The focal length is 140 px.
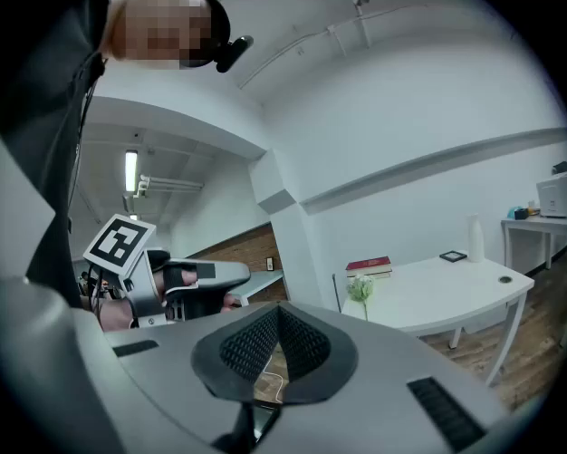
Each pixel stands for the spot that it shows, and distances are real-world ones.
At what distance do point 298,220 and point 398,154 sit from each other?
1131 mm

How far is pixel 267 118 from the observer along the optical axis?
162.3 cm

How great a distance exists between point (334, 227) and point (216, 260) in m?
2.579

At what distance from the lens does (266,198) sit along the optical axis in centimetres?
146.8

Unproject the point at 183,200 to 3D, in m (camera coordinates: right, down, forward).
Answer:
(-3.003, -0.815, 3.535)

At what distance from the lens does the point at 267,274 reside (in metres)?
1.813

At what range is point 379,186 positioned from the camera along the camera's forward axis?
3.674ft

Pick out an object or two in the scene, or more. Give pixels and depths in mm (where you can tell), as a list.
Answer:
- red book [368,265]: 749 mm
- flowers [360,288]: 532 mm
- tall white vase [476,237]
- white counter [446,290]

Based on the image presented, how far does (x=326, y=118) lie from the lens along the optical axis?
47.47 inches

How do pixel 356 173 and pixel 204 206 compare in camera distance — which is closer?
pixel 356 173

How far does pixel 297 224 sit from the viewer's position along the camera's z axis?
144.7 centimetres

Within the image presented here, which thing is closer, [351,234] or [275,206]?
[351,234]

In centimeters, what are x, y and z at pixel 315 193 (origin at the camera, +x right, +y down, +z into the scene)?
(32.6, -34.1, 135.1)

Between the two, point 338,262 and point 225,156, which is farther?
point 225,156

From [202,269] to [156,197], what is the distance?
14.277 ft

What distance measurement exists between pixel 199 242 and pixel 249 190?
6.806ft

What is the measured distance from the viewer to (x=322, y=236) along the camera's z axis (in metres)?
1.487

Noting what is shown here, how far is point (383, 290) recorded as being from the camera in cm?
54.2
